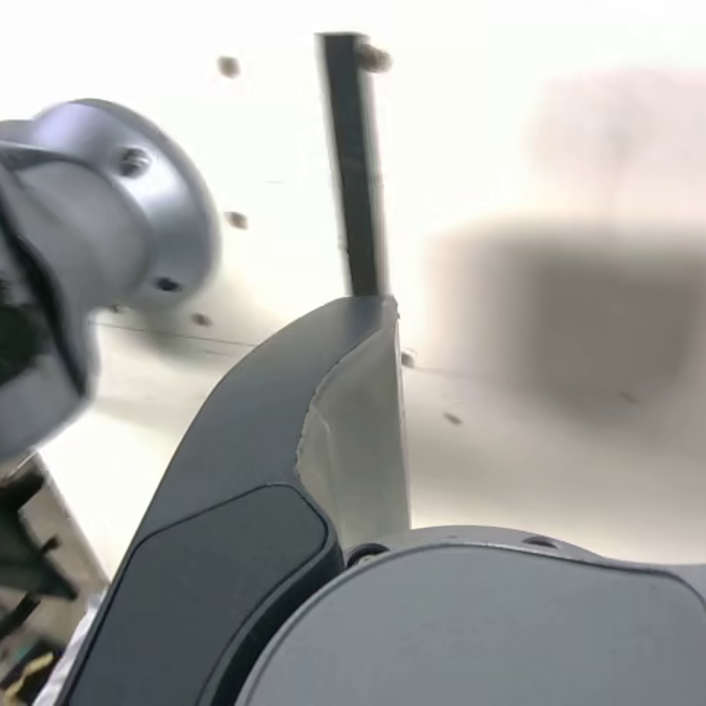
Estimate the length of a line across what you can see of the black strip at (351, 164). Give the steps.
True size ≈ 1.7 cm
Endpoints: (336, 166), (374, 162)
Size in the image = √((374 - 336)² + (166 - 162)²) = 38 px
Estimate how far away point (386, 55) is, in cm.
21.1
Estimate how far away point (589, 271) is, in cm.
23.5
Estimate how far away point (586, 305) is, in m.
0.243
